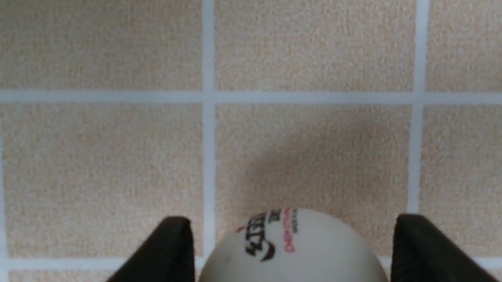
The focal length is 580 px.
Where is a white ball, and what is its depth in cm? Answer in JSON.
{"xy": [292, 277], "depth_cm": 9.8}
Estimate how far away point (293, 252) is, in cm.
10.3
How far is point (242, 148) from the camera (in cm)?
13.5
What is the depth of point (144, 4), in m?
0.13
